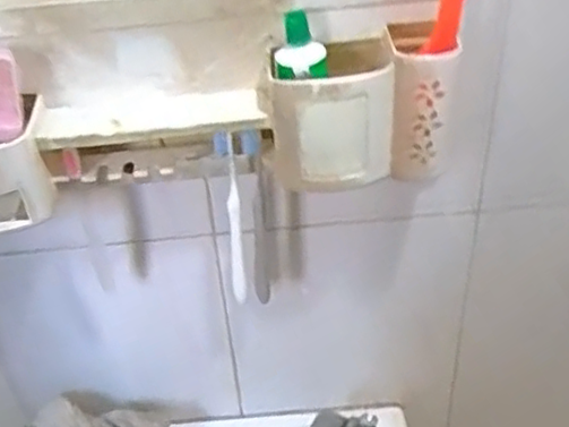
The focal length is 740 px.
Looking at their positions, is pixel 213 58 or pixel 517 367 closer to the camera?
pixel 213 58

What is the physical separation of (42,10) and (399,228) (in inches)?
14.61

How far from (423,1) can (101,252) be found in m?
0.361

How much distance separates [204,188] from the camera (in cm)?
64.8

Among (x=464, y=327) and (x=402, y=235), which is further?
(x=464, y=327)

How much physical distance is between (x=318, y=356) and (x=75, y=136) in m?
0.379

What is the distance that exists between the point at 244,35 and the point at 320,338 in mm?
361

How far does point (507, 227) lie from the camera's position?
2.400 feet

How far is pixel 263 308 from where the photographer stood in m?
0.768

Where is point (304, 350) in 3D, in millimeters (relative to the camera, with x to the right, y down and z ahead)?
(23, 151, 807)

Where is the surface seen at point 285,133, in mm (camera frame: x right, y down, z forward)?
(1, -61, 571)

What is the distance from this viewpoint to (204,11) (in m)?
0.563

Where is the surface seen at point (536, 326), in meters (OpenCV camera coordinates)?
(0.280, 0.126, 0.815)

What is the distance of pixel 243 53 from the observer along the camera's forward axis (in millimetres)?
580

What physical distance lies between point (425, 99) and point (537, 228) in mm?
254

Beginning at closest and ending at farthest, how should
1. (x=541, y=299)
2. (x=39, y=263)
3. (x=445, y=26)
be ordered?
1. (x=445, y=26)
2. (x=39, y=263)
3. (x=541, y=299)

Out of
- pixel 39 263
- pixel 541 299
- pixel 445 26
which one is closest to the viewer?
pixel 445 26

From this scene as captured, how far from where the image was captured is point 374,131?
565 millimetres

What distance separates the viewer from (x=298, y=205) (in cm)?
67.4

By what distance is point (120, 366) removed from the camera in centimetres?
79.9

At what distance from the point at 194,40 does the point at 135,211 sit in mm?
171

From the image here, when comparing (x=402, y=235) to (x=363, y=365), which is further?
(x=363, y=365)

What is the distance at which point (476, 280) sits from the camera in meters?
0.767
